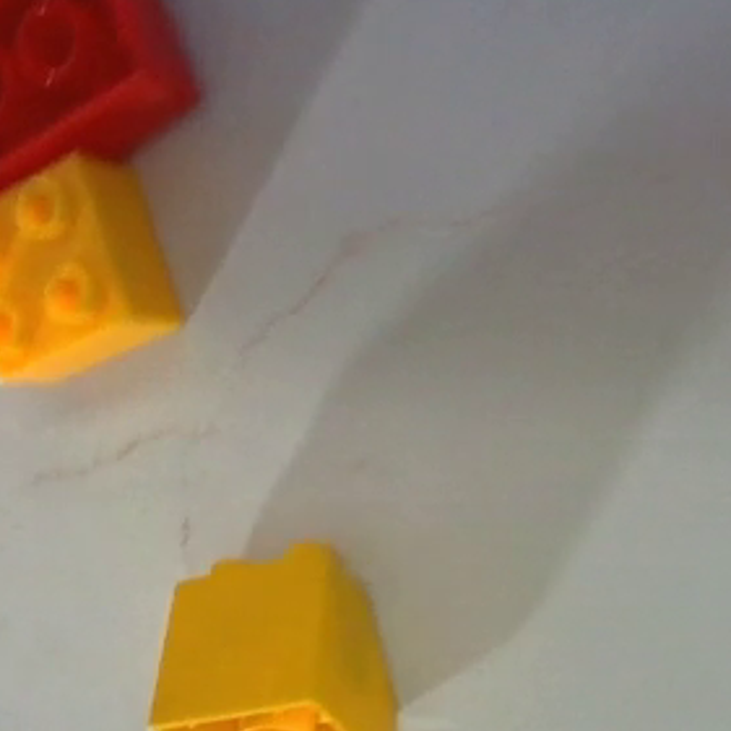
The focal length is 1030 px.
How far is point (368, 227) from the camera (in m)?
0.179
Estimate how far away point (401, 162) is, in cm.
17.6
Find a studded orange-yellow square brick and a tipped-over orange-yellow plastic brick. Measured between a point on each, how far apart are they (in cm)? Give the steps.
Studded orange-yellow square brick: at (61, 264), depth ≈ 17.8 cm
Tipped-over orange-yellow plastic brick: at (277, 672), depth ≈ 16.3 cm
Offset across the image ≈ 7.9 cm
Depth offset = 17.8 − 16.3 = 1.5 cm
Total distance = √(offset across the image² + depth offset²) = √(7.9² + 1.5²) = 8.0 cm
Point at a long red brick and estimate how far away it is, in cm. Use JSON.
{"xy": [16, 68], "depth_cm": 17.6}
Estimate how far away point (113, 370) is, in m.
0.199
